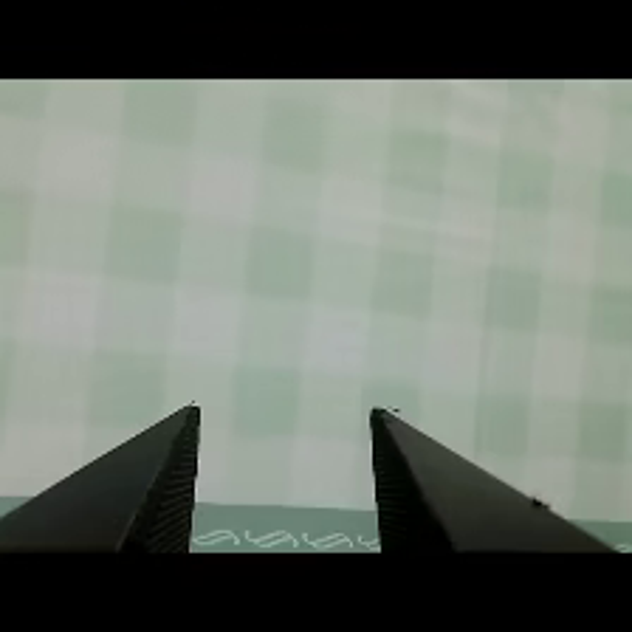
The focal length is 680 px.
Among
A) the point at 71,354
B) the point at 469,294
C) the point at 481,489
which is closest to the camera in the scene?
the point at 481,489

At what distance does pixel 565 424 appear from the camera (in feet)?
1.438

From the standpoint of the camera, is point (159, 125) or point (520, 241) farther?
point (520, 241)

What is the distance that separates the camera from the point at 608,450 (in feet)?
1.470

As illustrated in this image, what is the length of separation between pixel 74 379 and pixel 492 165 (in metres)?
0.278

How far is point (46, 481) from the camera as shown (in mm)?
348

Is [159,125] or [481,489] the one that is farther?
[159,125]

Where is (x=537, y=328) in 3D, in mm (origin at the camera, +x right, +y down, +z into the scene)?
(155, 1, 432)

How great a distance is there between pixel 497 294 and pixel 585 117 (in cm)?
13.3

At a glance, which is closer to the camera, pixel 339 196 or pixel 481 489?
pixel 481 489

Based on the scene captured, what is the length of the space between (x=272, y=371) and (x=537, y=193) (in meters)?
0.206

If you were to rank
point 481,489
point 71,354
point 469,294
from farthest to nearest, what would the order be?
point 469,294, point 71,354, point 481,489

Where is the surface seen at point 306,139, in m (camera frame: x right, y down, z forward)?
(0.007, -0.107, 0.387)

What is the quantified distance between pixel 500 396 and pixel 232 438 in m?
0.172

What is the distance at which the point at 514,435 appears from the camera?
42.7 centimetres

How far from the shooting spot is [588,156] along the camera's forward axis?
1.447 ft

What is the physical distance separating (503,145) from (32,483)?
337 millimetres

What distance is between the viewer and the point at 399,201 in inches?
15.89

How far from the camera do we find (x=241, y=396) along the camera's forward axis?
0.376 meters

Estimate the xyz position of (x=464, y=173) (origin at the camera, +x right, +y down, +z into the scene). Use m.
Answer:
(0.104, -0.094, 0.416)

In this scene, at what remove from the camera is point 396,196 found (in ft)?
1.322

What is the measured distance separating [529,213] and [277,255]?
0.550ft

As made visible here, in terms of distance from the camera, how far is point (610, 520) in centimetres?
44.9
